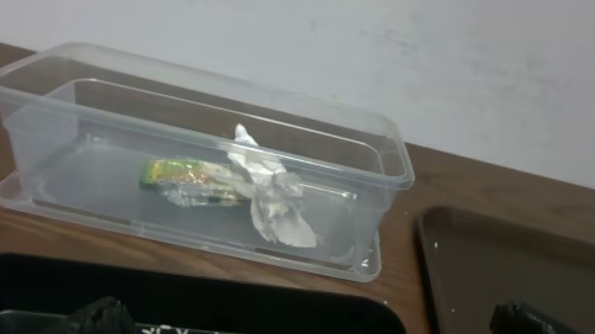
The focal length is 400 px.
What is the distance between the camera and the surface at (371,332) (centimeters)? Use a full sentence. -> The distance from the camera to the surface at (371,332) is 27.1 cm.
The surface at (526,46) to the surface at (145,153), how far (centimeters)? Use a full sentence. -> The distance separating the surface at (526,46) and the surface at (145,153) is roughly 52.2 cm.
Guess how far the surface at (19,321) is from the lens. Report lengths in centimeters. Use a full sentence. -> From the lens, the surface at (19,321) is about 24.6 cm away.
